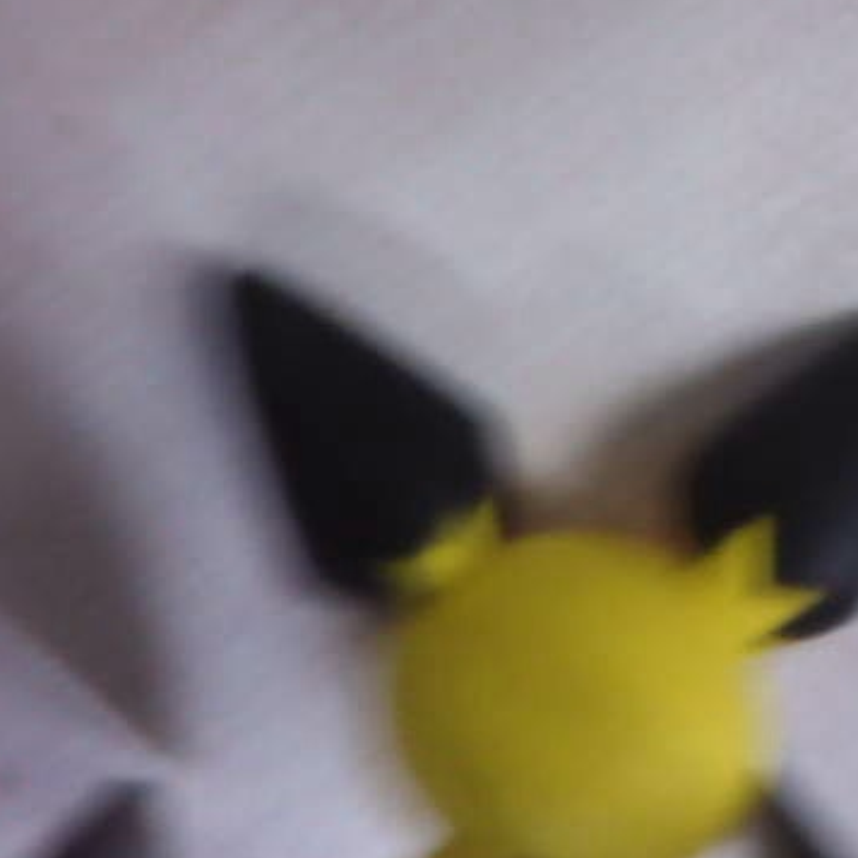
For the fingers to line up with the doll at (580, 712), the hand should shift one centimetre right.
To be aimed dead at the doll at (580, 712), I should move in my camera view up.
